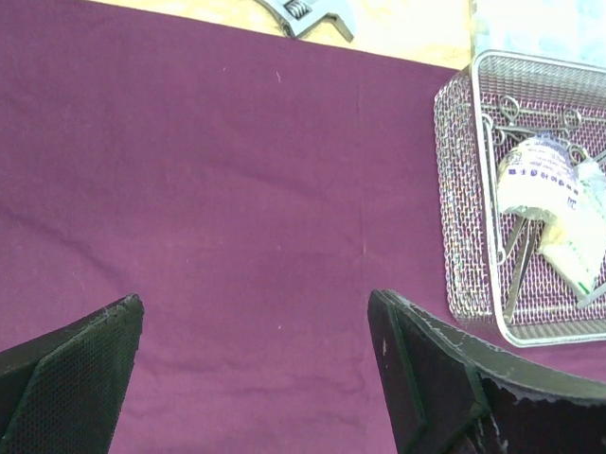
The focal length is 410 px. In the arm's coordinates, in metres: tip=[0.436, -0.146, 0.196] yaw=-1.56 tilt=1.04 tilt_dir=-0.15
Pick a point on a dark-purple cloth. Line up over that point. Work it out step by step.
Dark-purple cloth: at (184, 161)
Where the gripper would land: (209, 300)
Gap right in the image ≈ -0.024 m
Gap up in the image ≈ 0.109 m
Image right, in the arm's axes = (cos(yaw), sin(yaw)) = (cos(-1.56), sin(-1.56)) = (0.011, -1.000)
Image up, in the arm's axes = (-sin(yaw), cos(yaw)) = (1.000, 0.011)
Move = gap right * image right + gap up * image up = -0.024 * (0.011, -1.000) + 0.109 * (1.000, 0.011) = (0.109, 0.025) m
New position = tip + move = (0.436, -0.146) + (0.109, 0.025) = (0.545, -0.121) m
Distance to move = sqrt(0.109^2 + 0.025^2) = 0.112 m
Lined up before the move (within 0.02 m)? 0.112 >= 0.02, so no
